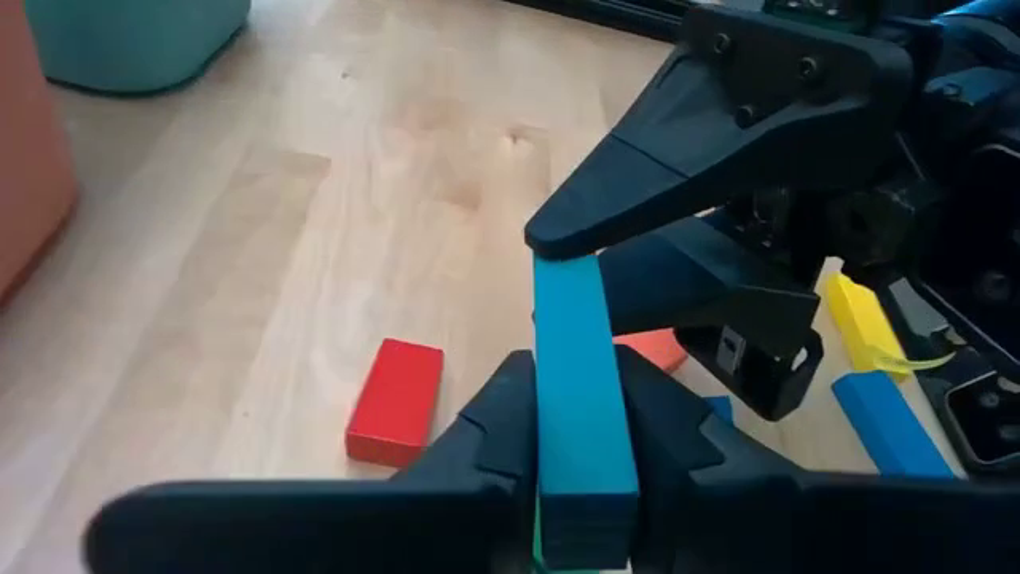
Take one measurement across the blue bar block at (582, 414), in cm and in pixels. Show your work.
Real size ≈ 1.4 cm
Endpoints: (537, 414), (624, 414)
Size in pixels = 624 − 537 = 87 px
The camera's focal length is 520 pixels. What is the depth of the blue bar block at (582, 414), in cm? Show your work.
Depth = focal length × real size ÷ size in pixels = 520 × 1.4 ÷ 87 = 8.4 cm
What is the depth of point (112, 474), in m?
0.19
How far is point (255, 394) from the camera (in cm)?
21.7
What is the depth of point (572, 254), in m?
0.11
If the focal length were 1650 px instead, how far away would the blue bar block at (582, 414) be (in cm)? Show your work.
Depth = focal length × real size ÷ size in pixels = 1650 × 1.4 ÷ 87 = 26.6 cm
